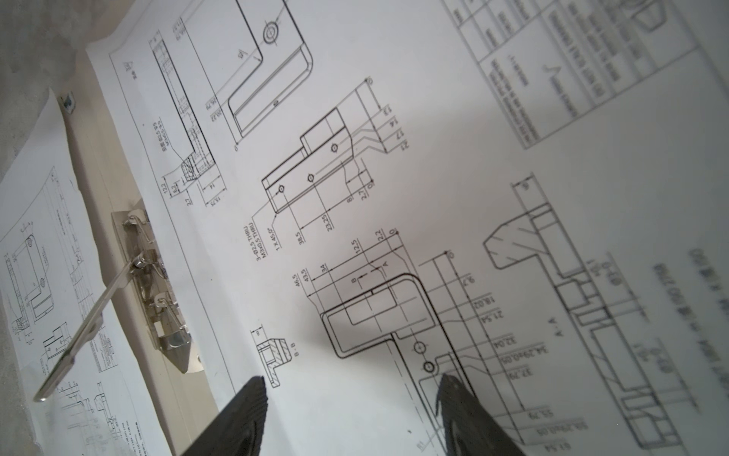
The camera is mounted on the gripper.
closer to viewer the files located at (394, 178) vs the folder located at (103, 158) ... The files.
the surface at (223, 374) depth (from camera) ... 14.6cm.
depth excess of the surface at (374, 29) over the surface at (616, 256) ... 2.4cm.
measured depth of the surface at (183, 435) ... 16.4cm.
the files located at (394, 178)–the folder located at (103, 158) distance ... 20.9cm.
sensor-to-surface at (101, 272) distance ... 18.9cm.
